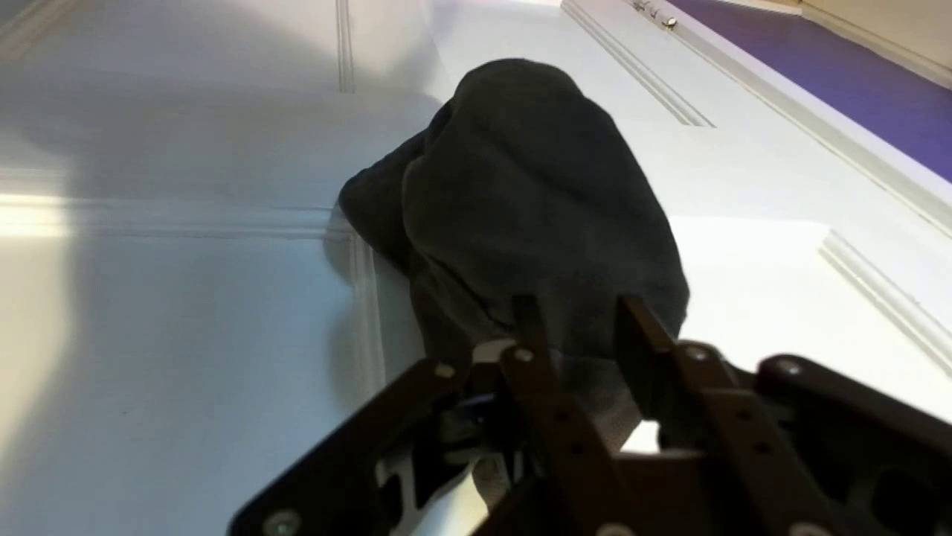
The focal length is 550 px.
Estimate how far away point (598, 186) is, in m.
0.208
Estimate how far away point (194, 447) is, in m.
0.233
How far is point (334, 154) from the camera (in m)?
0.407
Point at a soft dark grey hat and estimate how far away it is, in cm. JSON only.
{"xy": [507, 209], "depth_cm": 20.6}
